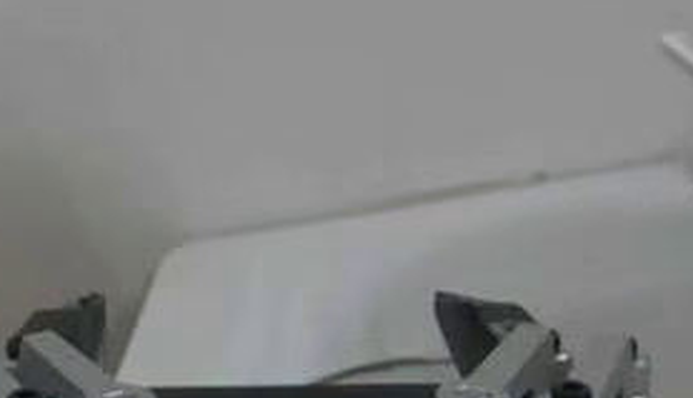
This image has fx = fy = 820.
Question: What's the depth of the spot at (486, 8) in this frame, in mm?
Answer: 649 mm

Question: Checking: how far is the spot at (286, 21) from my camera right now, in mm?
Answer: 651 mm

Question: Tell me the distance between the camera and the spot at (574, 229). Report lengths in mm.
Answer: 624 mm

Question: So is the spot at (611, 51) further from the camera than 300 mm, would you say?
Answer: yep

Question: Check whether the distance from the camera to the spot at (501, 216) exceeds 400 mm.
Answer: yep

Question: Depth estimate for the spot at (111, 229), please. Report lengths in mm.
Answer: 725 mm

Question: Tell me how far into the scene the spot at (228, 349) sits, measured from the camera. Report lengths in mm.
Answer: 564 mm

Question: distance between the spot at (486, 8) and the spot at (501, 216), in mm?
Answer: 161 mm

